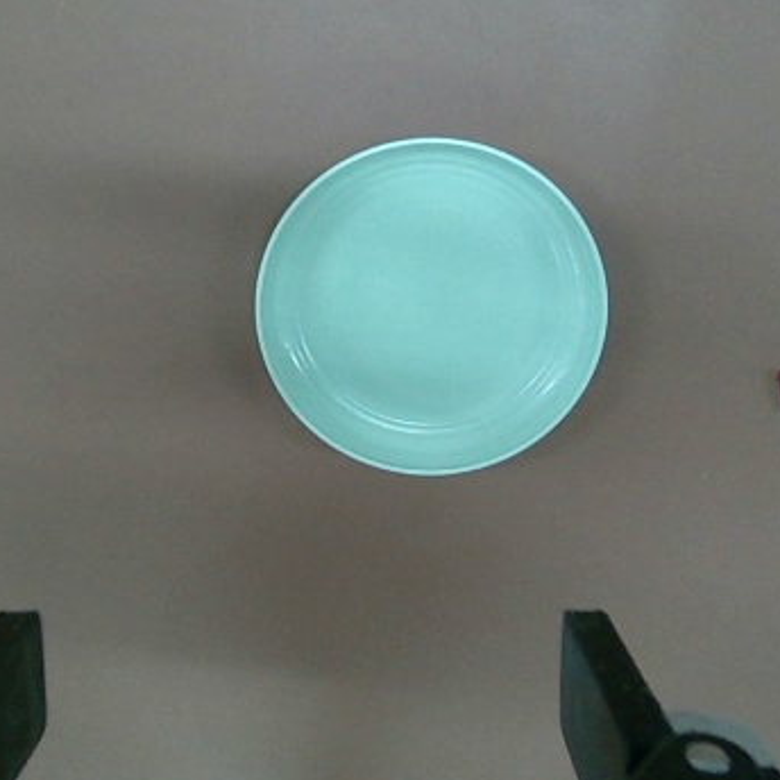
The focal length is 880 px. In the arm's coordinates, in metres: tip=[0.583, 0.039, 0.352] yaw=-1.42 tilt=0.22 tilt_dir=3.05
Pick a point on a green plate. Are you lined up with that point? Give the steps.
Green plate: pixel (434, 307)
Spot straight below the gripper: (374, 223)
Error right in the picture ≈ 0.034 m
Error up in the picture ≈ -0.051 m
Picture right, in the arm's axes = (cos(yaw), sin(yaw)) = (cos(-1.42), sin(-1.42)) = (0.150, -0.989)
Picture up, in the arm's axes = (-sin(yaw), cos(yaw)) = (0.989, 0.150)
Move = error right × picture right + error up × picture up = 0.034 × (0.150, -0.989) + (-0.051) × (0.989, 0.150) = (-0.045, -0.041) m
New position = tip + move = (0.583, 0.039) + (-0.045, -0.041) = (0.538, -0.002) m
Distance to move = √((-0.045)² + (-0.041)²) = 0.061 m
Lined up (within 0.02 m)? 0.061 ≥ 0.02, so no
